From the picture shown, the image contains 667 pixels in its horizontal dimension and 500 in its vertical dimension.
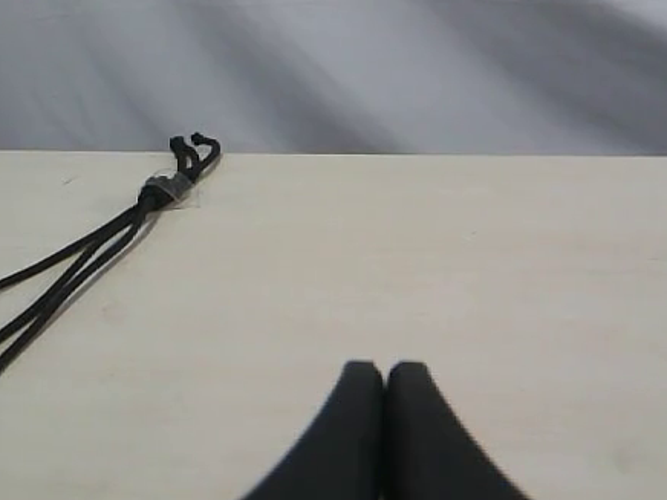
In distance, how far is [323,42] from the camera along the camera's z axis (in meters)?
1.012

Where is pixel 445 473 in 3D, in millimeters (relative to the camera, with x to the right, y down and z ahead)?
(12, 24, 83)

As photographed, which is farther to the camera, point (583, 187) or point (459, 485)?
point (583, 187)

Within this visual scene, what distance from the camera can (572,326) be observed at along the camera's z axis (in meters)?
0.455

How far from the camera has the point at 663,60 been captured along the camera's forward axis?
896 mm

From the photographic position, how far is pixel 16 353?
0.481 meters

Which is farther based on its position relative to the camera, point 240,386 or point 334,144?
point 334,144

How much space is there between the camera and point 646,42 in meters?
0.890

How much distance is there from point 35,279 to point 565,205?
15.96 inches

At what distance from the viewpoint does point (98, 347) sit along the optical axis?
1.577 ft

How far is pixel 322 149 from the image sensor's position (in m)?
1.085

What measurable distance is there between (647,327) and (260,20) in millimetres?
734

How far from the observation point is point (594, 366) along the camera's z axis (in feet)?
1.381

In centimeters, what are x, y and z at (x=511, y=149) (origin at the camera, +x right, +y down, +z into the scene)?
(24.4, -13.8, 101.9)

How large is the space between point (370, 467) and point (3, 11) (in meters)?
1.212

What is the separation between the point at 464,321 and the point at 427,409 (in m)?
0.376
